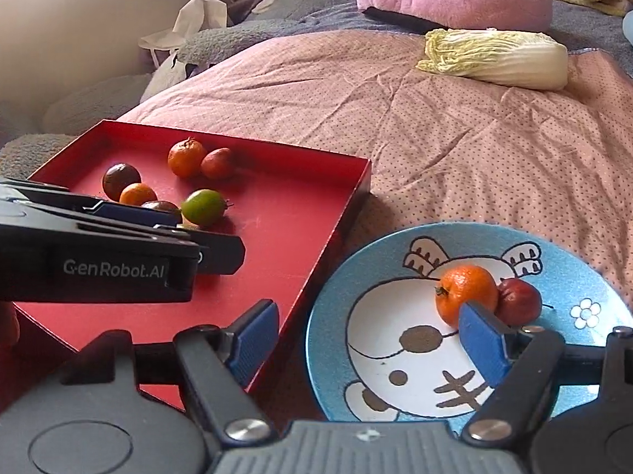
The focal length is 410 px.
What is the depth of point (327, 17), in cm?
82.2
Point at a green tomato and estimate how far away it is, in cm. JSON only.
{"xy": [204, 206], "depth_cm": 30.4}
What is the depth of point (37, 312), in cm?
23.6
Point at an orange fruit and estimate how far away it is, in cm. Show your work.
Location: (466, 283)
Edges: (436, 305), (494, 280)
Apparent size = √((494 − 436)² + (305 − 280)²) = 63 px
Real size ≈ 3.9 cm
Depth = focal length × real size ÷ apparent size = 410 × 3.9 ÷ 63 = 25.4 cm
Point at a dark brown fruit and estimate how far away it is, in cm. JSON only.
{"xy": [119, 176], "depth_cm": 31.7}
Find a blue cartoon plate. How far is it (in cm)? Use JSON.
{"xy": [365, 376], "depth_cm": 22.1}
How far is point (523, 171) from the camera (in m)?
0.358
